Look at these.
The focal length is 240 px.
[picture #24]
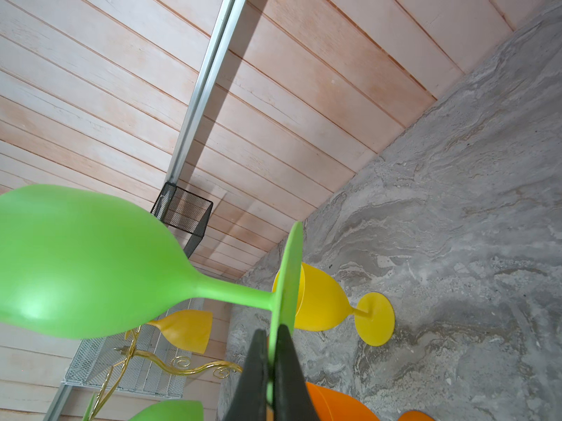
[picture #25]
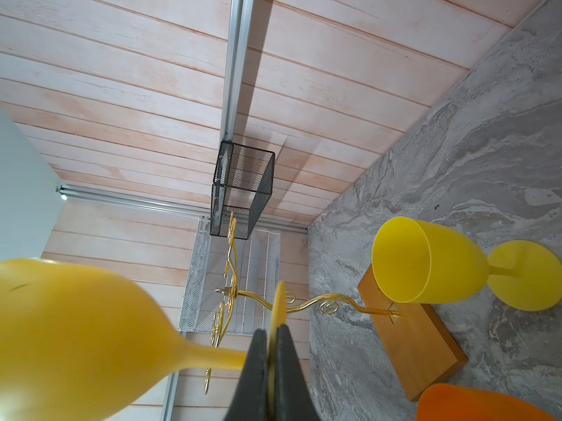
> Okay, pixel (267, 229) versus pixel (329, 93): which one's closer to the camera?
pixel (329, 93)
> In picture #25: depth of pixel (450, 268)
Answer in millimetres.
225 mm
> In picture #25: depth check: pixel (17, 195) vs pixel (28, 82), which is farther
pixel (17, 195)
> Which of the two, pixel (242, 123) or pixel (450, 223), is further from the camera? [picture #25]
pixel (242, 123)
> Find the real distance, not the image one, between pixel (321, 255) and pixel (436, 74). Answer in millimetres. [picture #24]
390 mm
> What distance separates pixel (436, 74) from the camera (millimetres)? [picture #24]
420 mm
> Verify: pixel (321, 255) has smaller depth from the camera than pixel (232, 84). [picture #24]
no
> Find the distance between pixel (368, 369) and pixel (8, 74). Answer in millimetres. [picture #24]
870 mm
